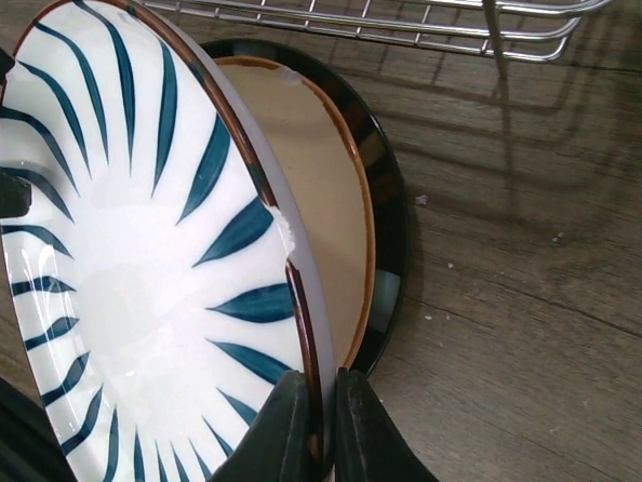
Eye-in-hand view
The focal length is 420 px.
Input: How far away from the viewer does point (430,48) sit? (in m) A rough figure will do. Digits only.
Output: 0.21
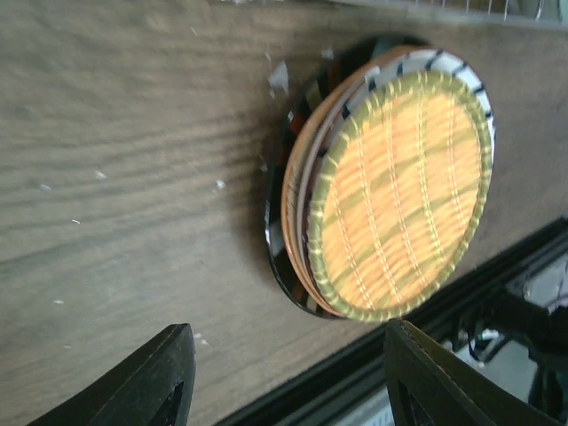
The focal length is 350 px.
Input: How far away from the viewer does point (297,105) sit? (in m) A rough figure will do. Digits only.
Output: 0.20
